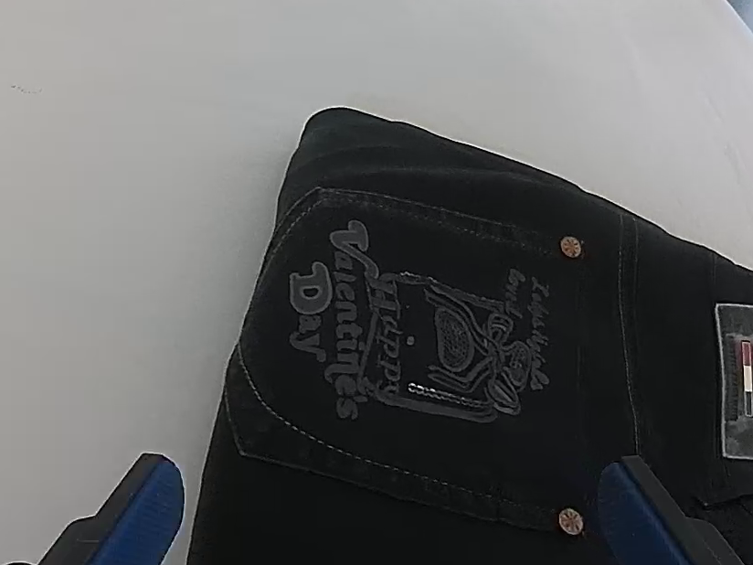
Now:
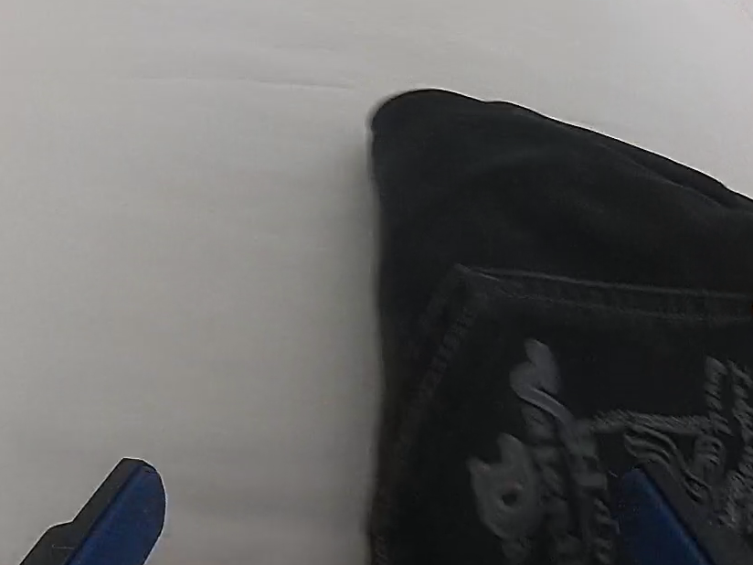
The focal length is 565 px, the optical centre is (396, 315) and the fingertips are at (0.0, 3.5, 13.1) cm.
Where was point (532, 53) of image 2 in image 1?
[461, 101]
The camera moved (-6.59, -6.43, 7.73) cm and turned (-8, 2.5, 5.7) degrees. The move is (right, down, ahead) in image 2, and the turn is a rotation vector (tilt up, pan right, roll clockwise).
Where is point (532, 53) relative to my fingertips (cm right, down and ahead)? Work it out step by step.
Match in image 1: (461, 101)
Lens distortion: too large to triangulate
Estimated depth ≈ 30.0 cm
Right of the camera ≈ 8.0 cm
Down from the camera ≈ -15.4 cm
From the fingertips = (right, down, depth) - fingertips = (8.0, -15.4, 30.0) - (0.0, 3.5, 13.1) = (8.0, -18.9, 16.9) cm
Between the fingers? no
